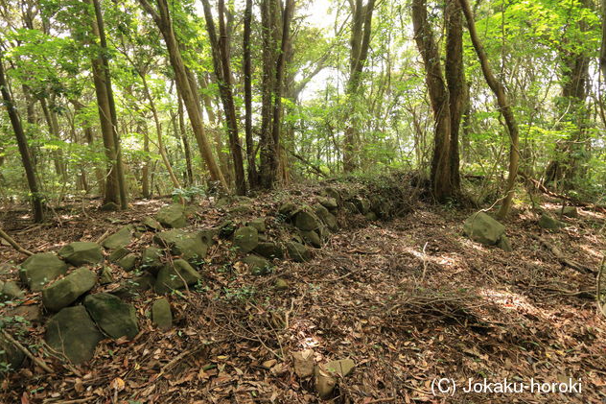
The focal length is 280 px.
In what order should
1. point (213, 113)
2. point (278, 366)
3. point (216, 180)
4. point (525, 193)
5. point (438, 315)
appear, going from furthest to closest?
point (213, 113) → point (525, 193) → point (216, 180) → point (438, 315) → point (278, 366)

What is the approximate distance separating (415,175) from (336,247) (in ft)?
15.0

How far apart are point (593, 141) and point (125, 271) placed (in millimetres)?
12719

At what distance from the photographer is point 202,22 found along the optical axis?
30.4 ft

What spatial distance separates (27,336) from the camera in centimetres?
266

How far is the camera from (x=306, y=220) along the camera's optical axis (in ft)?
17.4

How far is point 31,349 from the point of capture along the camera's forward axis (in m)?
2.55

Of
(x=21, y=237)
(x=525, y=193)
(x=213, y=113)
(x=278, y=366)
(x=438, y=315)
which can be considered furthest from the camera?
(x=213, y=113)

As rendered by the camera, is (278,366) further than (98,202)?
No

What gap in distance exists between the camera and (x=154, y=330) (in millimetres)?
3077

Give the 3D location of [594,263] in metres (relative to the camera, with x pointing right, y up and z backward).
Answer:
(5.47, -1.15, -5.21)

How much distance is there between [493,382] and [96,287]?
4.24 m

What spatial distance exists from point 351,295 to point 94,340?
119 inches

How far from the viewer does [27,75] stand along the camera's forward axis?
19.5ft

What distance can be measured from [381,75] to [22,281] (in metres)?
13.5

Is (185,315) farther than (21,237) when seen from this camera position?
No

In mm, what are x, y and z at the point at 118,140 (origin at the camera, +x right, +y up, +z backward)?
(-4150, 1377, -6289)

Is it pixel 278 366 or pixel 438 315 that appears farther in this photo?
pixel 438 315

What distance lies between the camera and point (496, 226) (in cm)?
605

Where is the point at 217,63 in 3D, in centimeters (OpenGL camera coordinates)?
(-195, 314, -636)

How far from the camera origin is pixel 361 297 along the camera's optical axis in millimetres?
3856

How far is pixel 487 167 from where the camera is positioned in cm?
858

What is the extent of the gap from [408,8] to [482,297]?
28.1 feet
